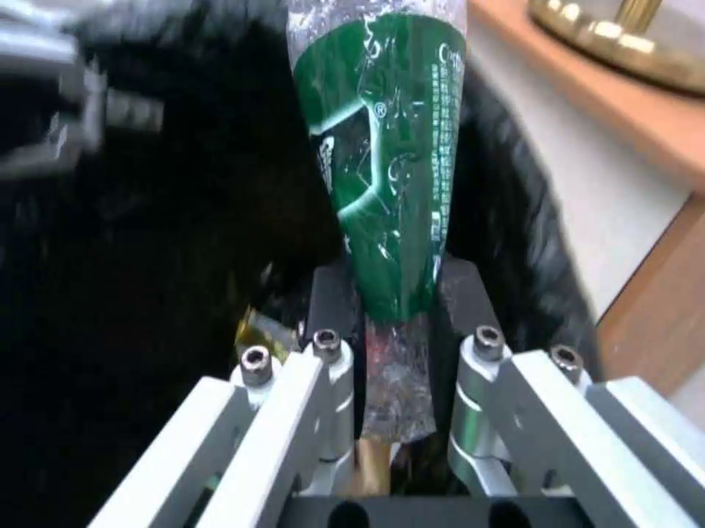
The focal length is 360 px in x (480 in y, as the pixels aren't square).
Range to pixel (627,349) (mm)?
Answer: Close to 386 mm.
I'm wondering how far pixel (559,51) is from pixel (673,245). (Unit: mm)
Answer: Roughly 179 mm in a straight line.
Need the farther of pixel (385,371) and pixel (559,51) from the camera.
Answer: It's pixel (559,51).
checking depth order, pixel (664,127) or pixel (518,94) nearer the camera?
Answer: pixel (664,127)
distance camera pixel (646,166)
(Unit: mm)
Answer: I'd estimate 278 mm.
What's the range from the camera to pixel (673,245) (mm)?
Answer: Roughly 287 mm from the viewpoint.
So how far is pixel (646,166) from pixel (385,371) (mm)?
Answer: ~289 mm
